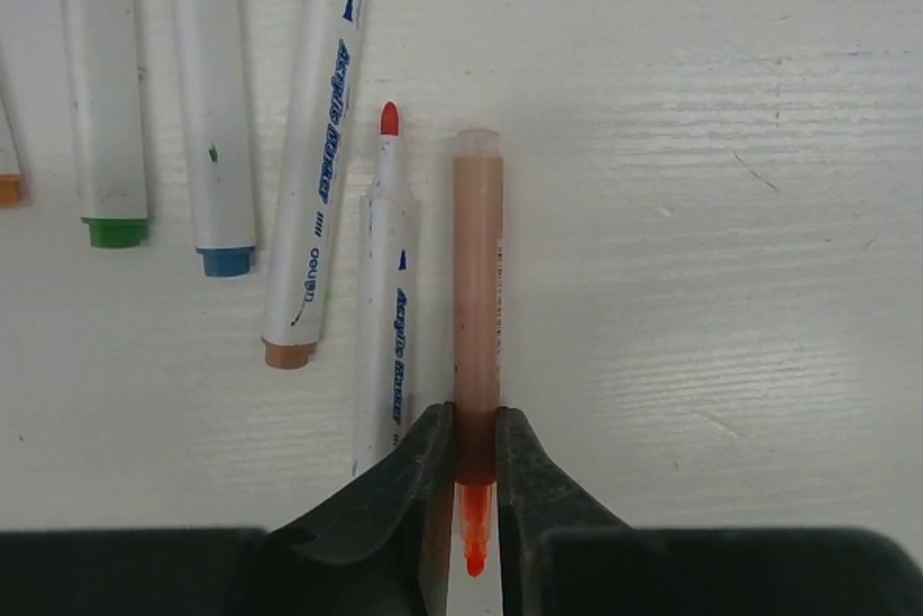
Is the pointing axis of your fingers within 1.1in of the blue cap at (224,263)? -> No
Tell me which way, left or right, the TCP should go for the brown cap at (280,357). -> left
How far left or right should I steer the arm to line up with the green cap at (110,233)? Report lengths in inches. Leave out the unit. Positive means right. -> -3.2
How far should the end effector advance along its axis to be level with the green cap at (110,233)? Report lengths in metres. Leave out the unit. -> 0.023
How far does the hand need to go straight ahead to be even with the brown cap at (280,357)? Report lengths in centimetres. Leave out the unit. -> 0.8
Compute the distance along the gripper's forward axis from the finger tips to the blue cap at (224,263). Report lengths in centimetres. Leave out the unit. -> 2.0
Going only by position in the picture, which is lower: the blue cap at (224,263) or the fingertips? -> The fingertips
